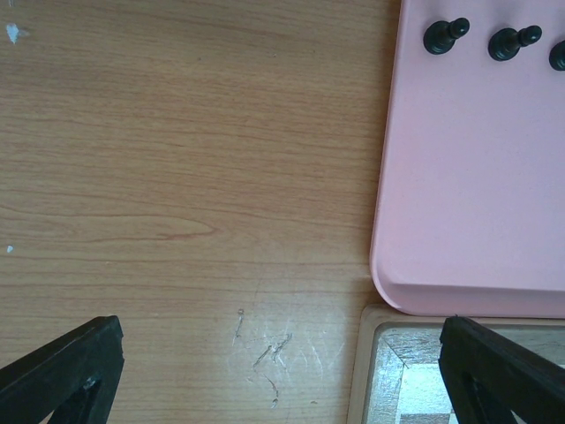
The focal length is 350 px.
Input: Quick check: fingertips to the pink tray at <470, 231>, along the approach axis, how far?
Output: Around 107 mm.
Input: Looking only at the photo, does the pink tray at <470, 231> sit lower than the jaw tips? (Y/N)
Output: N.
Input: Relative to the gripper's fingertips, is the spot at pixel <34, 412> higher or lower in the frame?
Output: Lower.
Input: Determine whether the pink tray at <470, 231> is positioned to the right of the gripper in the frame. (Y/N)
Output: Y.
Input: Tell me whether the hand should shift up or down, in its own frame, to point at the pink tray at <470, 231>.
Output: Down.
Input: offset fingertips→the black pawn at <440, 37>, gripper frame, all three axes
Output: 79 mm right, then 79 mm up, then 120 mm forward.
